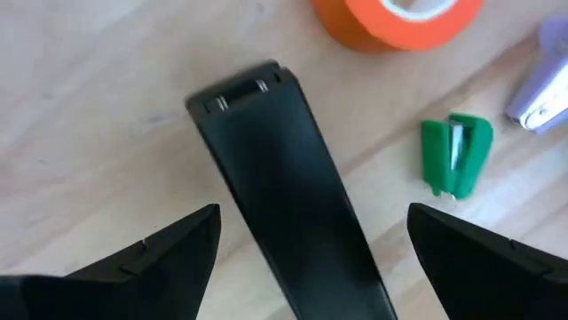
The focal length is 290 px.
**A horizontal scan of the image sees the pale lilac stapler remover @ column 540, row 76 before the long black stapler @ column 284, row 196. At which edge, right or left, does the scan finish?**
left

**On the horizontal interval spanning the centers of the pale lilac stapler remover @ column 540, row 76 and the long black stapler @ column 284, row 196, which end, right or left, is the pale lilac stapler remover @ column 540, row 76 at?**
right

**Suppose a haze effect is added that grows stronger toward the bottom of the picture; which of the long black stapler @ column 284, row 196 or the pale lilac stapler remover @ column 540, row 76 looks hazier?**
the long black stapler

